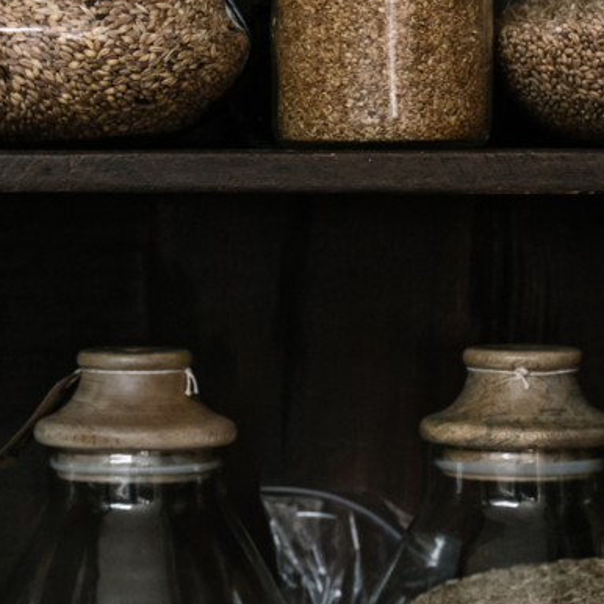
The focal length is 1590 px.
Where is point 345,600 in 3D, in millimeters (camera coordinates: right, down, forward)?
(31, 217, 1166)

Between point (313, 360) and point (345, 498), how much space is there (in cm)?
11

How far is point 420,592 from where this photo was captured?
3.34 feet

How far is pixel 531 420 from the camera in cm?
102

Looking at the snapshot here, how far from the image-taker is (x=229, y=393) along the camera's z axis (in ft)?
3.90

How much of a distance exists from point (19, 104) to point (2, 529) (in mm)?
382

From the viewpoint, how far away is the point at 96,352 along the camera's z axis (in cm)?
103

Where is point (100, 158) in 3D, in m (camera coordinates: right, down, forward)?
(-0.12, -0.08, 0.92)

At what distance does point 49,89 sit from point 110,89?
0.04m

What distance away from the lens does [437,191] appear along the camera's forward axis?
94cm

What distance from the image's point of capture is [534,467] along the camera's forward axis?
1.02 metres

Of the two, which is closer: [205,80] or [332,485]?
[205,80]

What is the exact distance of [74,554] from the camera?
100 centimetres

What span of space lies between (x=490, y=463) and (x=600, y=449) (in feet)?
0.24

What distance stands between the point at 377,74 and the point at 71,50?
185 mm

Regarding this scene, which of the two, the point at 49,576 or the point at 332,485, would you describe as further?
the point at 332,485

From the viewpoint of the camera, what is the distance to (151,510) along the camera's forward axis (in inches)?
39.5

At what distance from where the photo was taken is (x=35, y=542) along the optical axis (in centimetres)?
103

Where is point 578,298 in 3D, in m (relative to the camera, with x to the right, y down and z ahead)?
(0.21, 0.00, 1.21)

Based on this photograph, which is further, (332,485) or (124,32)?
(332,485)

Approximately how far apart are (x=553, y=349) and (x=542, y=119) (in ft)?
0.49
